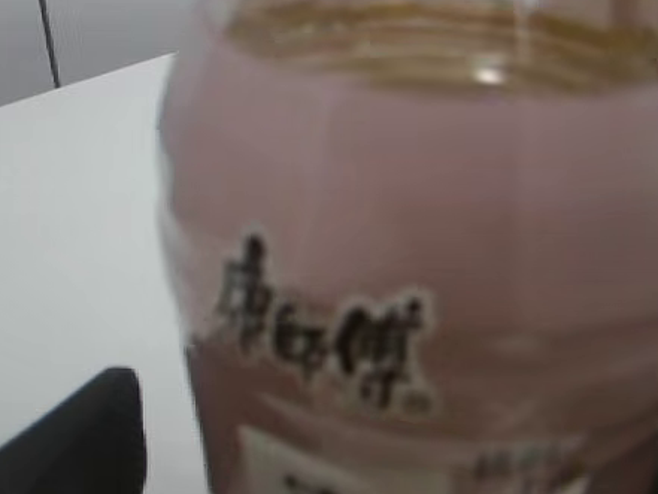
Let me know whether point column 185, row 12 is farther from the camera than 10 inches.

yes

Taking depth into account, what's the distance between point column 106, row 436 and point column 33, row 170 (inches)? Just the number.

12.5

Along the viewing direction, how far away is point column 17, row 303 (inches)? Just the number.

11.6

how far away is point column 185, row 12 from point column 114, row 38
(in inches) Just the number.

2.7

